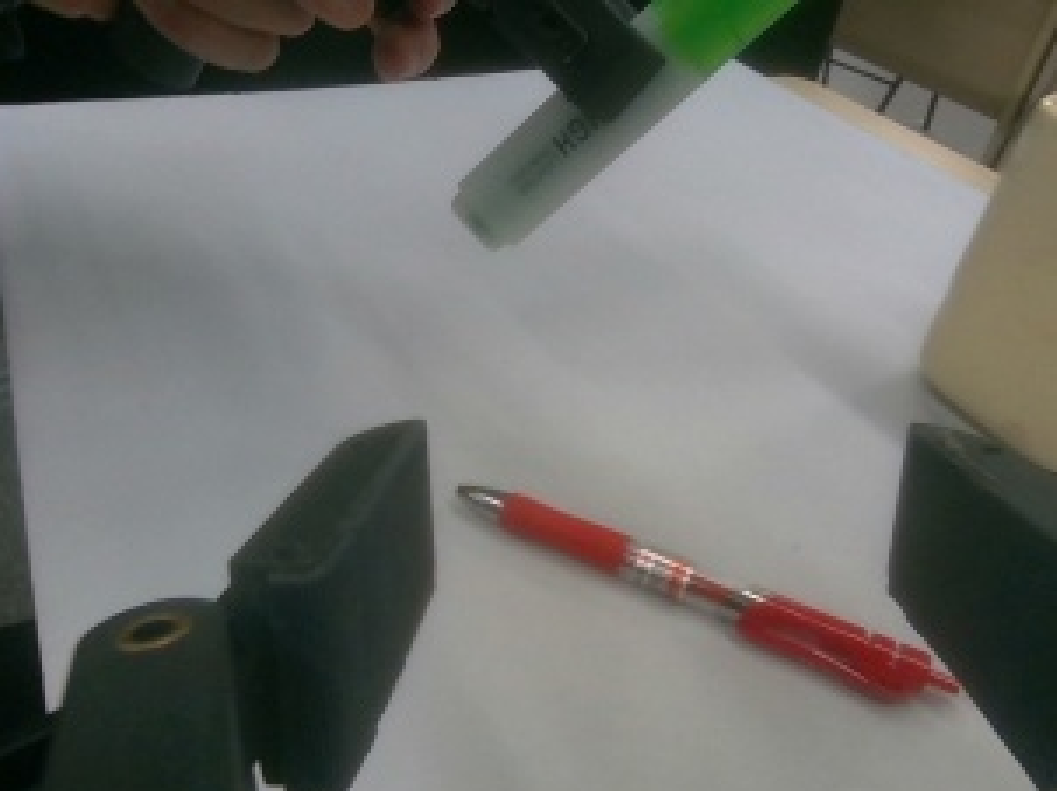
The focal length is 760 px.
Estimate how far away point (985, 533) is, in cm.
8.2
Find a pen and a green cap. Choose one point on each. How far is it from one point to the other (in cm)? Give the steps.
Pen: at (855, 656), depth ≈ 19.9 cm
Green cap: at (715, 40), depth ≈ 19.4 cm
Offset in the image plane ≈ 16.4 cm
Depth offset = 19.9 - 19.4 = 0.5 cm
Distance = sqrt(offset in the image plane^2 + depth offset^2) = sqrt(16.4^2 + 0.5^2) = 16.4 cm
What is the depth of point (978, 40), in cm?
155.5
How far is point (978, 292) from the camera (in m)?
0.27
